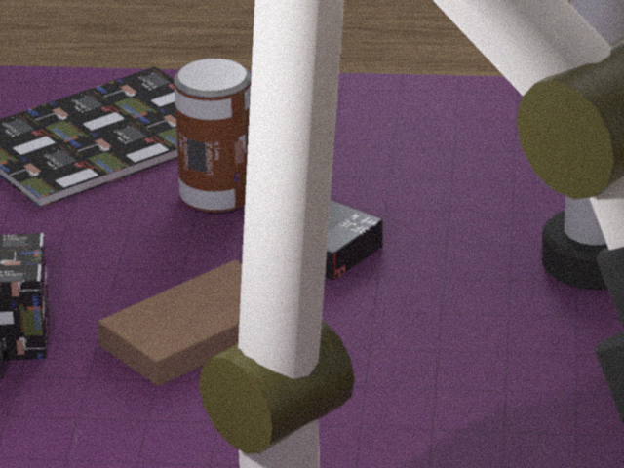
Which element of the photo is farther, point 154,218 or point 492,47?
point 154,218

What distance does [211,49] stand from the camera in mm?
4253

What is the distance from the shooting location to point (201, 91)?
2315mm

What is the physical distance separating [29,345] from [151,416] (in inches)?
5.13

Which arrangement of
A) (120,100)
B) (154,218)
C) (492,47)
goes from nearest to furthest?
(492,47)
(154,218)
(120,100)

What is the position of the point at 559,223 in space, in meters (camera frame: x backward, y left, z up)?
(-2.284, -0.206, 0.009)

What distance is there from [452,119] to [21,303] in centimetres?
53.1

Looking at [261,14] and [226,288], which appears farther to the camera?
[226,288]

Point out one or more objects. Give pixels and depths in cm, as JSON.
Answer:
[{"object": "box", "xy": [177, 326], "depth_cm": 218.0}]

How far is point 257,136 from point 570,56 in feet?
0.845

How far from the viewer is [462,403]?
212.3cm

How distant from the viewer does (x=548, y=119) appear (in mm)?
1517

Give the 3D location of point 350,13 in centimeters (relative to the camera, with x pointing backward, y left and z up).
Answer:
(-435.1, -6.1, 35.1)

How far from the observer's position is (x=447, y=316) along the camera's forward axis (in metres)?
2.230

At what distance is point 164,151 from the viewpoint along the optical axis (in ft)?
8.050

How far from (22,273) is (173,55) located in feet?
6.904

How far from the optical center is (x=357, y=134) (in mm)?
2495

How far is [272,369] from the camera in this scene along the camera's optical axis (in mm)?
1795
